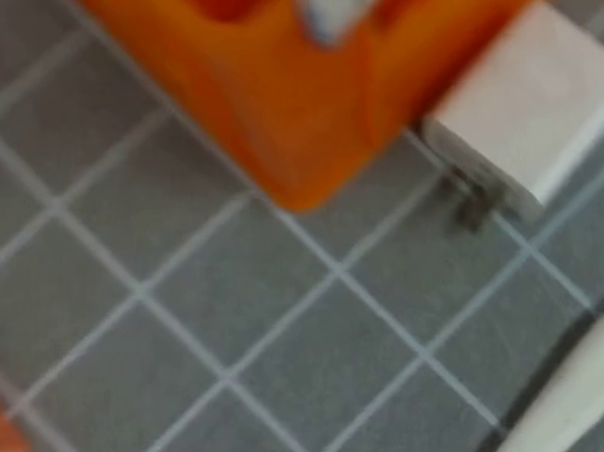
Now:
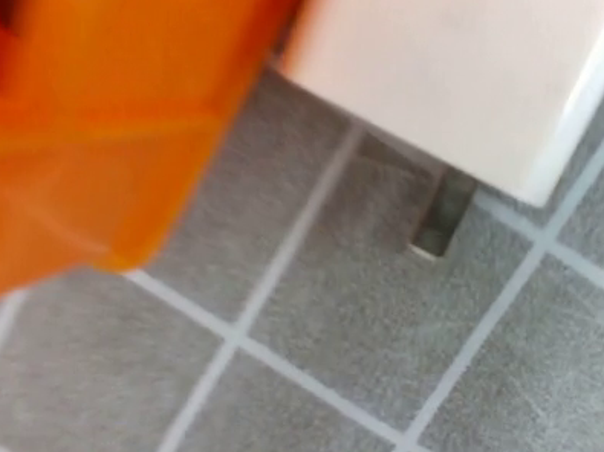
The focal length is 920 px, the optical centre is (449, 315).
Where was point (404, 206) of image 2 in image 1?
[474, 223]
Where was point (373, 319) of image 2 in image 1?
[440, 285]
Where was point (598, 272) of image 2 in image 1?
[578, 282]
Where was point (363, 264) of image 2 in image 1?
[441, 251]
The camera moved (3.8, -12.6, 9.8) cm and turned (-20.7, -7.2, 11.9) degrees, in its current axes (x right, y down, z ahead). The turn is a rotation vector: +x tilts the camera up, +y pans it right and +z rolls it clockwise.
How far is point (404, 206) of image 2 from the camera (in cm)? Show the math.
In image 1: (474, 223)
Lens distortion: small
Corrected for the turn = (474, 223) rotated by (20.7, 7.2, -11.9) degrees = (541, -160)
Shift in y = -160 - 206 = -366 px
Pixels from centre = -160 - 315 = -475 px
Depth = (focal length × move down - pixels from centre × move ahead) / shift = (920 × (-12.6) - (-475) × 9.8) / (-366) = (-11592 - (-4655)) / (-366) = -6937 / (-366) = 19.0 cm
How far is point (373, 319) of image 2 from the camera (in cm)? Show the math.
In image 1: (440, 285)
Lens distortion: small
Corrected for the turn = (440, 285) rotated by (20.7, 7.2, -11.9) degrees = (517, -77)
Shift in y = -77 - 319 = -396 px
Pixels from centre = -77 - 315 = -392 px
Depth = (focal length × move down - pixels from centre × move ahead) / shift = (920 × (-12.6) - (-392) × 9.8) / (-396) = (-11592 - (-3841.6)) / (-396) = -7750.4 / (-396) = 19.6 cm
